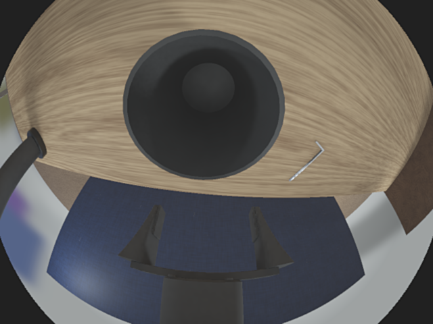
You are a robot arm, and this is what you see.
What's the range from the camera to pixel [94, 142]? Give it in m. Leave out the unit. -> 0.172
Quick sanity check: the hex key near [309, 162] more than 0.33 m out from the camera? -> No
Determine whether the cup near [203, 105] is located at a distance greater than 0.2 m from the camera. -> No
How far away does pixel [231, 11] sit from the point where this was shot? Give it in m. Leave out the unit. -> 0.080
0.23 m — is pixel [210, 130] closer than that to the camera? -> Yes
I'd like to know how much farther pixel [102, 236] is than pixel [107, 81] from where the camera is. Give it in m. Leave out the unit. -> 0.271
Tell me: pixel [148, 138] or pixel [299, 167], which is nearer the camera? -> pixel [148, 138]
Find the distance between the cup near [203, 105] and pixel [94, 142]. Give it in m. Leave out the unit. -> 0.191
